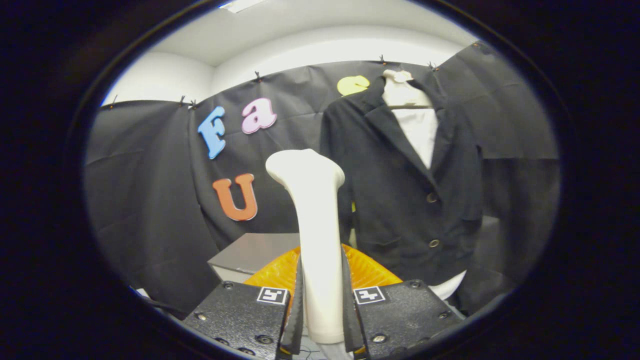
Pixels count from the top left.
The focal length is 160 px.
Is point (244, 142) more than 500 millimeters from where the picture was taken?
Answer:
yes
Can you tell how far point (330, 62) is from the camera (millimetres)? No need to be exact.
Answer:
About 704 millimeters from the camera.
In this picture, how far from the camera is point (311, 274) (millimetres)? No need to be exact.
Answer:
95 millimeters from the camera.
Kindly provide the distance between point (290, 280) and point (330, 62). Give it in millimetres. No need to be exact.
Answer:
They're about 1095 millimeters apart.
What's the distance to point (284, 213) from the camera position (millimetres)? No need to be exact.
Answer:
It's roughly 766 millimeters from the lens.
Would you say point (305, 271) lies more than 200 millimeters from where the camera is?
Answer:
no
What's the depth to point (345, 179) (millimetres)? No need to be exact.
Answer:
Somewhere near 327 millimeters.
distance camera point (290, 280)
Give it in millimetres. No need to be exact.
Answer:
Point (290, 280) sits about 83 millimeters away.
